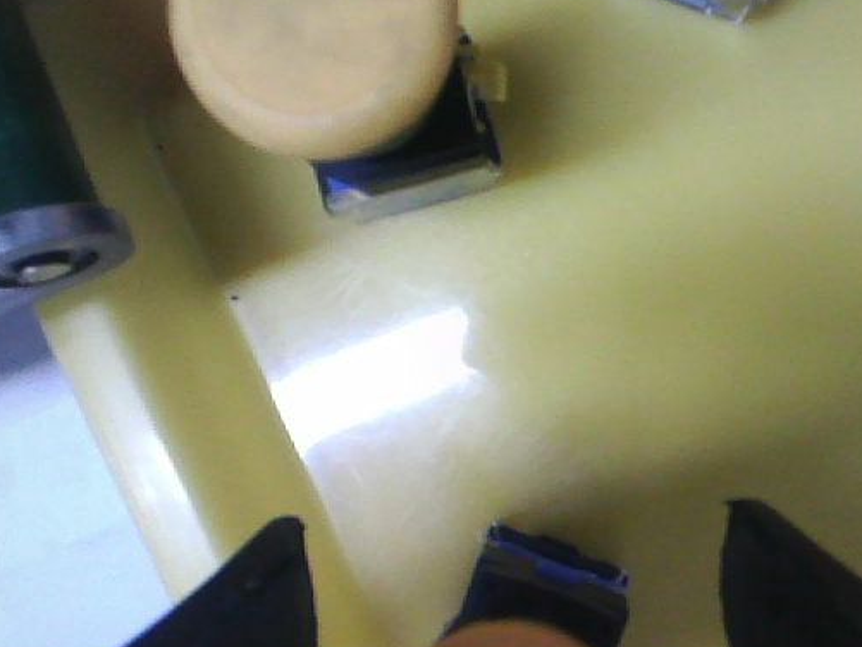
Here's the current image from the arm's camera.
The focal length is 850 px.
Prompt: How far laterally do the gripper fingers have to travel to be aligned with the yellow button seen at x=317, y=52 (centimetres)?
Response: 2.8 left

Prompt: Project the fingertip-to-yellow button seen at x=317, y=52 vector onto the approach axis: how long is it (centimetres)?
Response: 2.0

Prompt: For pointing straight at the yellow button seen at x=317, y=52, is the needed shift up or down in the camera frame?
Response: up

